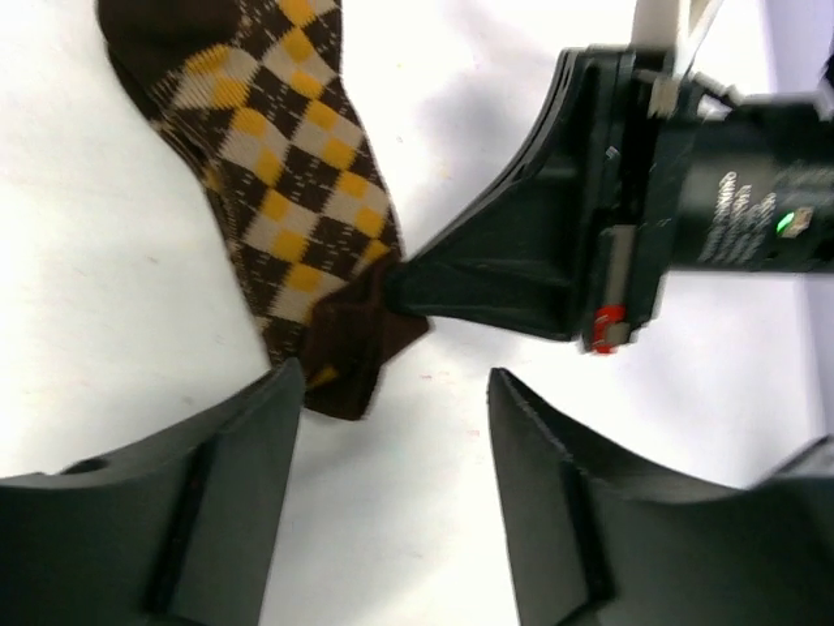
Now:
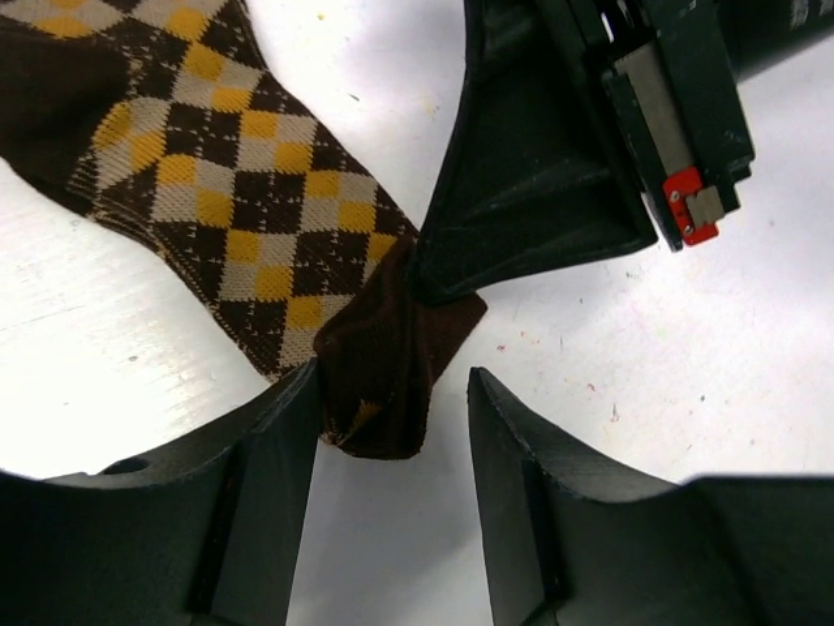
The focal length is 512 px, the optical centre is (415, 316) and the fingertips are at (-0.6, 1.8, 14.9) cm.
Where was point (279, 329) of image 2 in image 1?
[276, 283]
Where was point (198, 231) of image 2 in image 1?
[252, 180]
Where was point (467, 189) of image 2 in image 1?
[469, 244]
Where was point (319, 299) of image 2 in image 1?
[321, 274]
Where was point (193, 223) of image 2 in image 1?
[251, 172]
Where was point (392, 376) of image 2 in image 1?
[355, 355]
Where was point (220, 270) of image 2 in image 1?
[251, 217]
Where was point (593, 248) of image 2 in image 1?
[530, 325]
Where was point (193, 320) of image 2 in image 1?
[211, 247]
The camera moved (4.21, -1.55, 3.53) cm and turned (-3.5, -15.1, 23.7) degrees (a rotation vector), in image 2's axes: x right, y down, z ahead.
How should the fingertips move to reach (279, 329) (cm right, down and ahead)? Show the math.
Match in image 1: (276, 283)
Lens distortion: small
Without the rotation = (276, 283) rotated by (3.5, 15.1, -23.7) degrees = (403, 284)
Shift in x = 403 - 279 = 124 px
Pixels from centre = 403 - 415 = -12 px
Depth = (focal length * move right - pixels from centre * move ahead) / shift = (512 * 4.21 - (-12) * 3.53) / 124 = (2155.52 - (-42.36)) / 124 = 2197.88 / 124 = 17.7 cm
Right of the camera = (x - centre x) * depth / focal length = (279 - 415) * 17.7 / 512 = -4.7 cm
Down from the camera = (y - centre y) * depth / focal length = (329 - 316) * 17.7 / 512 = 0.4 cm
From the fingertips = (right, down, depth) - fingertips = (-4.7, 0.4, 17.7) - (-0.6, 1.8, 14.9) = (-4.1, -1.4, 2.8) cm
Between the fingers? no
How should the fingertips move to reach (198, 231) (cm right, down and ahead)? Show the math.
Match in image 1: (252, 180)
Lens distortion: small
Without the rotation = (252, 180) rotated by (3.5, 15.1, -23.7) degrees = (343, 203)
Shift in x = 343 - 198 = 145 px
Pixels from centre = 343 - 415 = -72 px
Depth = (focal length * move right - pixels from centre * move ahead) / shift = (512 * 4.21 - (-72) * 3.53) / 145 = (2155.52 - (-254.16)) / 145 = 2409.68 / 145 = 16.6 cm
Right of the camera = (x - centre x) * depth / focal length = (198 - 415) * 16.6 / 512 = -7.0 cm
Down from the camera = (y - centre y) * depth / focal length = (231 - 316) * 16.6 / 512 = -2.8 cm
From the fingertips = (right, down, depth) - fingertips = (-7.0, -2.8, 16.6) - (-0.6, 1.8, 14.9) = (-6.4, -4.6, 1.7) cm
Between the fingers? no
